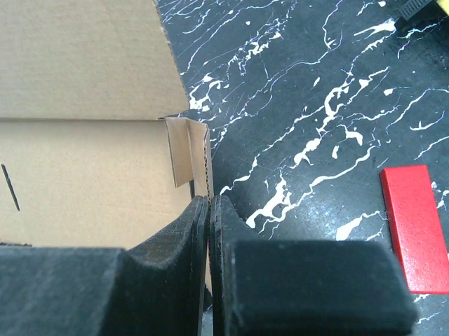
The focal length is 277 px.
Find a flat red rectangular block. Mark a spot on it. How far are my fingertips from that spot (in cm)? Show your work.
Where the fingertips would meet: pixel (210, 202), depth ≈ 14.9 cm
Flat red rectangular block: pixel (415, 224), depth ≈ 18.8 cm
Forward = object depth − fingertip depth = 18.8 − 14.9 = 3.9 cm
Right of the fingertips ≈ 13.9 cm
Down from the fingertips ≈ 2.0 cm
Straight-line distance = √(forward² + right² + down²) = √(3.9² + 13.9² + 2.0²) = 14.6 cm
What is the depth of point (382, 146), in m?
0.221
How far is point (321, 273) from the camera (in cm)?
3.2
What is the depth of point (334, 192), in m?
0.222
